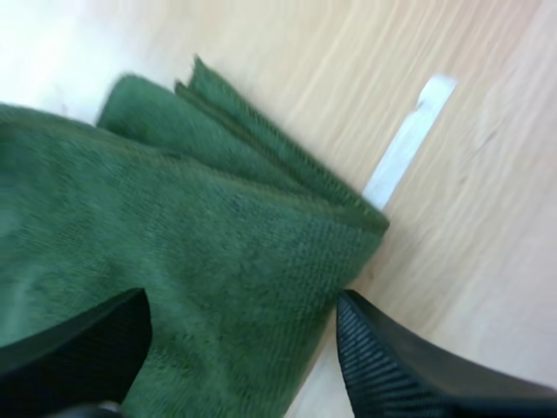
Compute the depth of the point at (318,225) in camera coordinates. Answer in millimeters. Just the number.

114

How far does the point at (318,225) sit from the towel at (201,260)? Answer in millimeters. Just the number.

50

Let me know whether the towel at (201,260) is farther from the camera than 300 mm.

No.

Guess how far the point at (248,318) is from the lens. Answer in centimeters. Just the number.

12.6

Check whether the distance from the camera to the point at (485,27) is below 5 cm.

No.

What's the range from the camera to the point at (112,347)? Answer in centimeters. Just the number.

9.2

